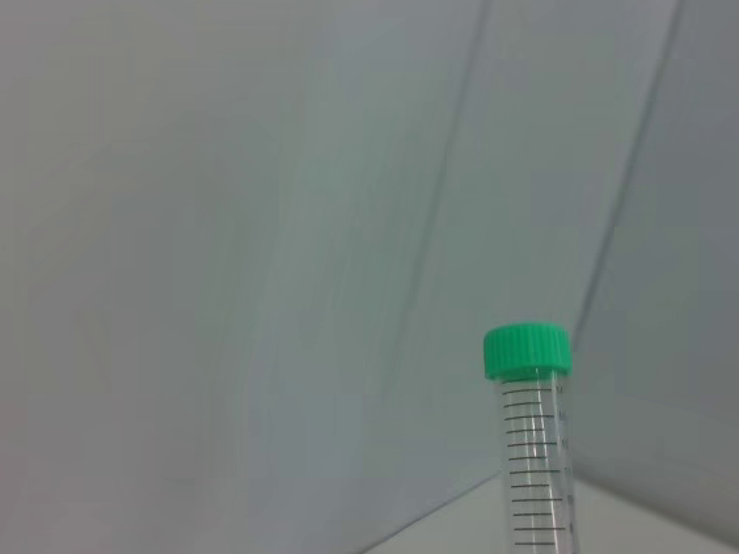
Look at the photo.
[request] Is the distance from the camera to pixel x=675, y=407 smaller than the distance from the camera to pixel x=9, y=190?
(A) Yes
(B) No
[reply] (B)
[request] camera-to-pixel x=737, y=93 minus camera-to-pixel x=249, y=533?
(A) 0.56 m
(B) 0.32 m
[reply] (B)
[request] Which object lies further away from the lens, pixel x=174, y=242 or pixel x=324, y=421?
(A) pixel x=324, y=421
(B) pixel x=174, y=242
[reply] (A)
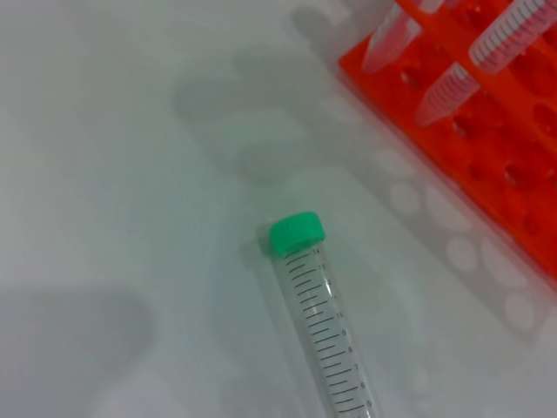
[request] Is the distance from the camera to pixel x=453, y=390 smaller than the distance from the camera to pixel x=26, y=172?
(A) No
(B) Yes
[reply] (A)
[request] Which object lies further away from the lens, pixel x=205, y=151 or pixel x=365, y=65?
(A) pixel x=365, y=65
(B) pixel x=205, y=151
[reply] (A)
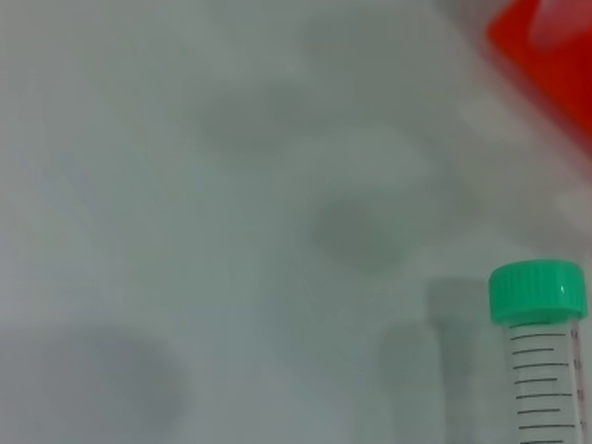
[request] Is the distance from the camera to pixel x=559, y=302 smaller than the distance from the camera to pixel x=254, y=119?
(A) Yes
(B) No
[reply] (A)
[request] Which object lies further away from the lens, pixel x=235, y=334 or pixel x=518, y=9?
(A) pixel x=518, y=9
(B) pixel x=235, y=334
[reply] (A)
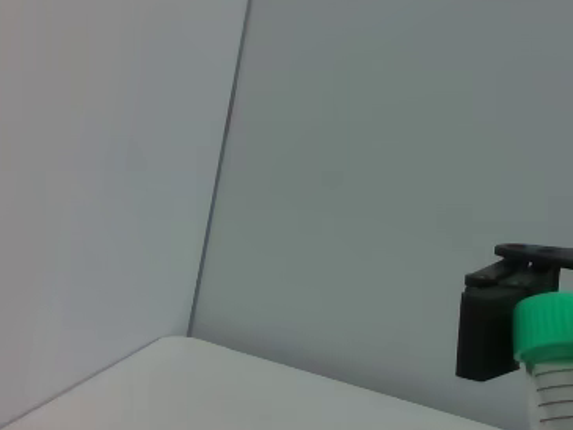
[request] Which object lies further away from the lens, pixel x=565, y=54 or pixel x=102, y=145?
(A) pixel x=102, y=145
(B) pixel x=565, y=54
[reply] (B)
